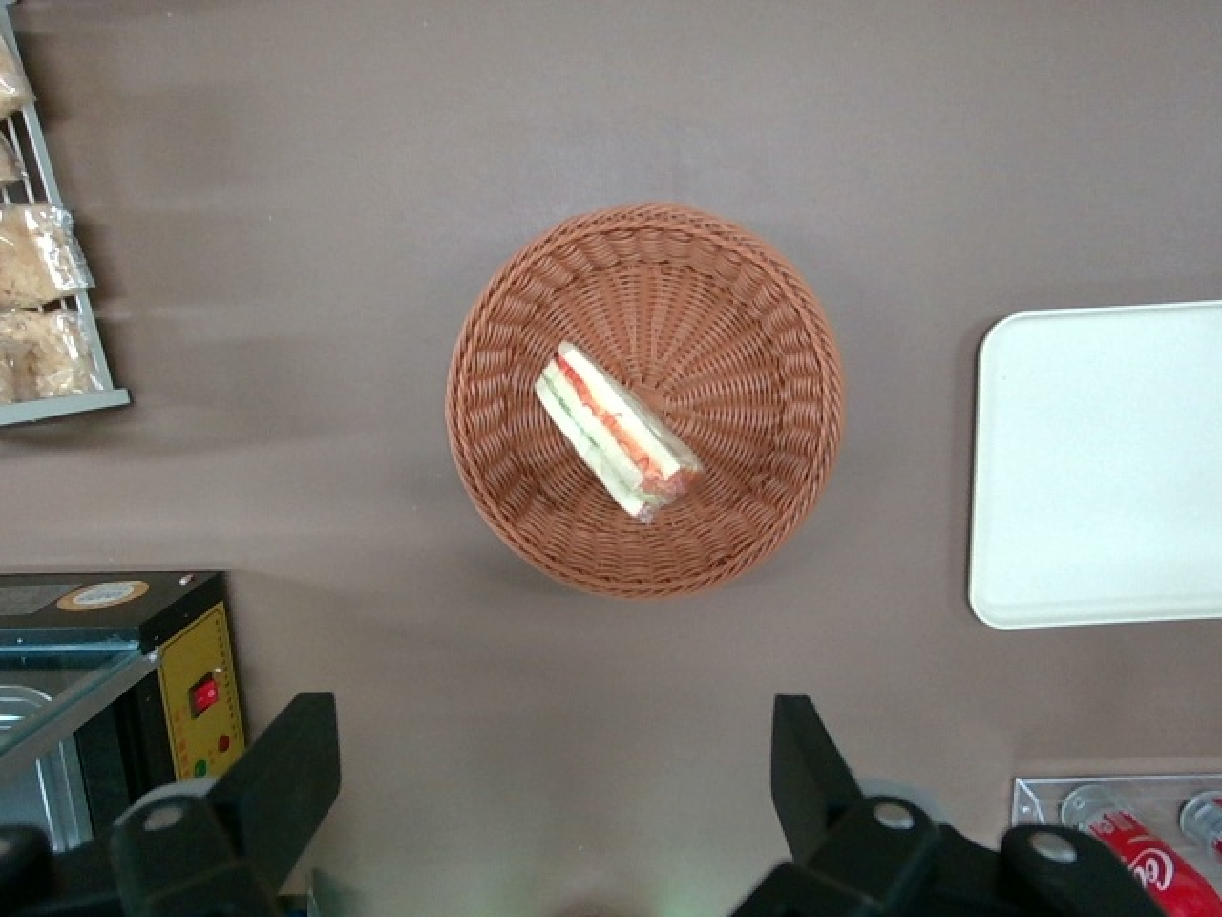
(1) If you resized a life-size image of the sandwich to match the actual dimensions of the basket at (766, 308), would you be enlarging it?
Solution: Yes.
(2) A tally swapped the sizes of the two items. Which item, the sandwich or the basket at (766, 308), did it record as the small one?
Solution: The basket.
